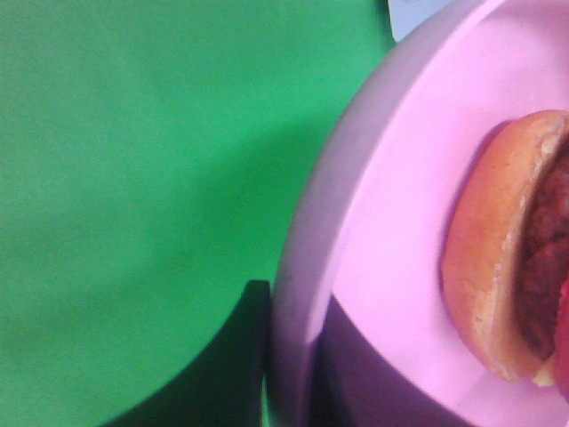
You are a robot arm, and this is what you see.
further back: the surface at 78,384 or the surface at 245,209 ... the surface at 245,209
the surface at 108,85 distance from lens ... 244 millimeters
depth reading for the surface at 418,180 ... 142 millimeters
